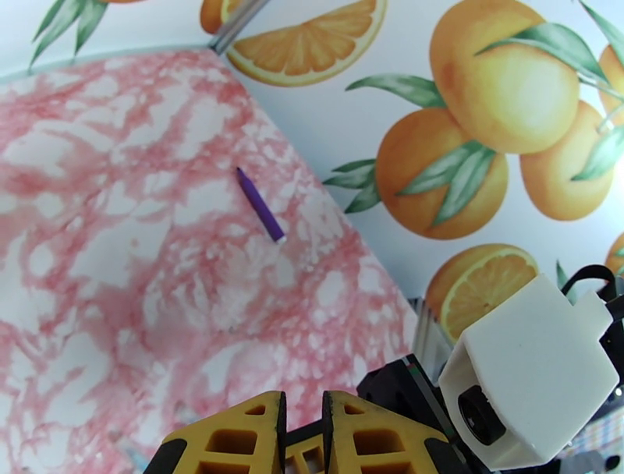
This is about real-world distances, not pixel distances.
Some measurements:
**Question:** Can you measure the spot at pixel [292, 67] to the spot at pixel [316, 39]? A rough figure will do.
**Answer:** 76 mm

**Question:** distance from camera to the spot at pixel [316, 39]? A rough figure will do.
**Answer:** 539 mm

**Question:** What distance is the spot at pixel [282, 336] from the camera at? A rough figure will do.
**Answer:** 381 mm

